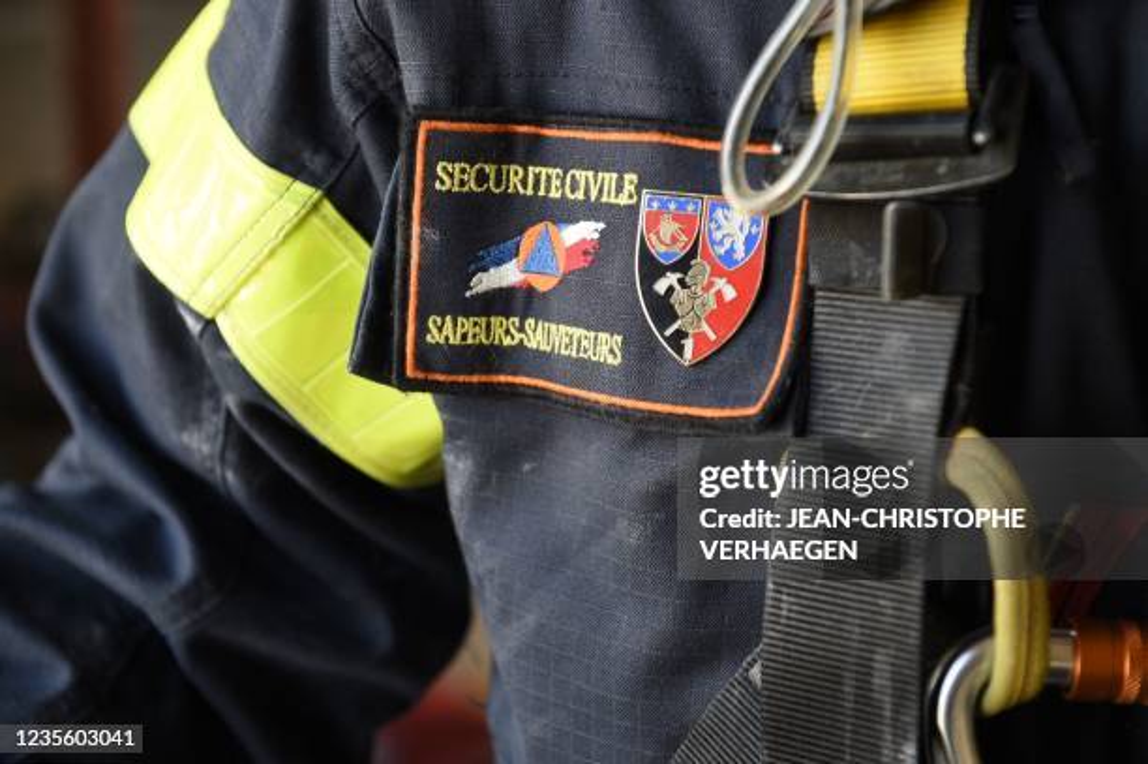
How wide is the heraldic emblem at [696, 271] where the fingers would close on it? In centimeters, please.
3.6 cm.
longest dimension the embroidered badge at [586, 275]
In centimeters, please.
11.6 cm.
